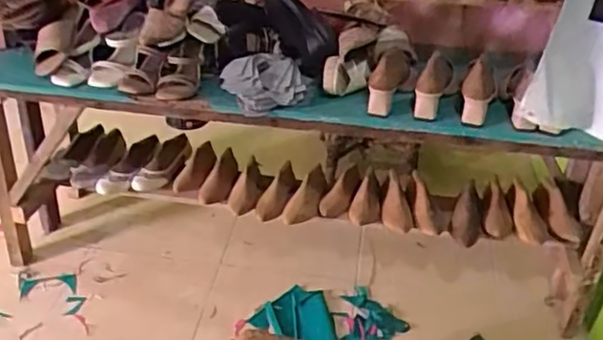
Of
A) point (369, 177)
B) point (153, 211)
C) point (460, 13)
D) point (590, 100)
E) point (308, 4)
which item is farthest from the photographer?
point (153, 211)

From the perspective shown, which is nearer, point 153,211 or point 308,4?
point 308,4

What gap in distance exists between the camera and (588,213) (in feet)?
5.11

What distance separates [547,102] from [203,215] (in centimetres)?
108.8

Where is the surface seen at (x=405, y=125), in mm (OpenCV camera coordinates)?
(221, -95, 1351)

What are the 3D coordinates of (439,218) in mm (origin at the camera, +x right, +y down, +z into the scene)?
(357, 125, 1641)

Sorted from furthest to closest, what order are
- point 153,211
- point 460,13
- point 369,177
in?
point 153,211
point 369,177
point 460,13

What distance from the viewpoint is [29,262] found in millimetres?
1795

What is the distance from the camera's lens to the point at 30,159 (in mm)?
1632

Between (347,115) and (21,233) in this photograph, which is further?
(21,233)

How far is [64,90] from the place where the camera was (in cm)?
142.2

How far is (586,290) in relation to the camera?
1534 mm

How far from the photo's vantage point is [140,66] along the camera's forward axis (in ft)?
4.78

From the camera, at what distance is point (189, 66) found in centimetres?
143.2

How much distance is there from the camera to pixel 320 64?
146.7cm

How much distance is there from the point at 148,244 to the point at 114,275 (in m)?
0.15

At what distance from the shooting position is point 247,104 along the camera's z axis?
4.440ft

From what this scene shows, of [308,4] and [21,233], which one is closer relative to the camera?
[308,4]

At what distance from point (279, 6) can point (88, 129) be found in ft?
2.35

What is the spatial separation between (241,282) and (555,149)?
891 millimetres

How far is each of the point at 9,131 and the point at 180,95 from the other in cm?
50.2

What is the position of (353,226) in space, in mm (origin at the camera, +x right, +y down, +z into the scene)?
(139, 152, 1696)

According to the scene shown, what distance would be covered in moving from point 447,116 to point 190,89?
1.895ft
